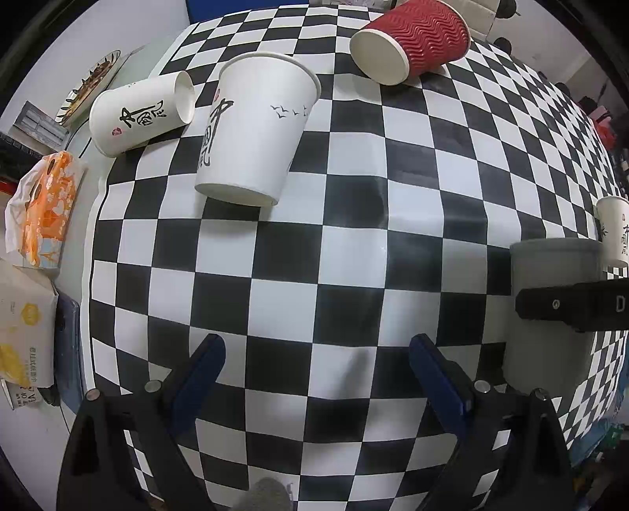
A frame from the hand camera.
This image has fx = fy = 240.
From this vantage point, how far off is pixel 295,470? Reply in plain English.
Somewhere near 14.1 cm.
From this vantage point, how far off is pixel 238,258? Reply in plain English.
Somewhere near 15.9 cm.
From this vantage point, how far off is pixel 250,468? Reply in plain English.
Somewhere near 14.2 cm.
